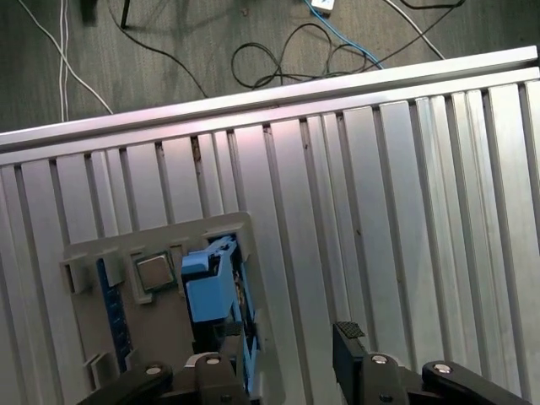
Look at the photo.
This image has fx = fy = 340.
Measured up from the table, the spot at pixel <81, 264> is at 20 mm.
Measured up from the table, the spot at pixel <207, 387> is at 273 mm.
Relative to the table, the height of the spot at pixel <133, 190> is 0 mm.
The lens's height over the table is 366 mm.
